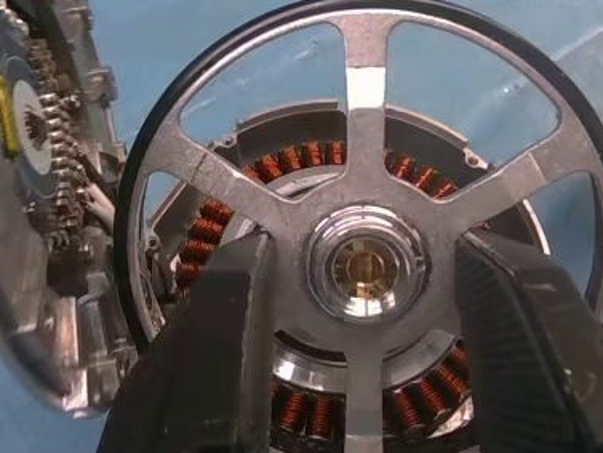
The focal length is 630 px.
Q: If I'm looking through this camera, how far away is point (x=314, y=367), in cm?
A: About 12.0 cm
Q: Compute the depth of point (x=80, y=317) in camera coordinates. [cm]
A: About 9.2 cm
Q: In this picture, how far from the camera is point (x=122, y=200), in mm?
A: About 100 mm
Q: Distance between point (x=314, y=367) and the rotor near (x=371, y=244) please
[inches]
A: About 1.4 in
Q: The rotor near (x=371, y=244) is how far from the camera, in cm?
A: About 9.7 cm
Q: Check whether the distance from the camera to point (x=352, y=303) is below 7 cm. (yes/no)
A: No
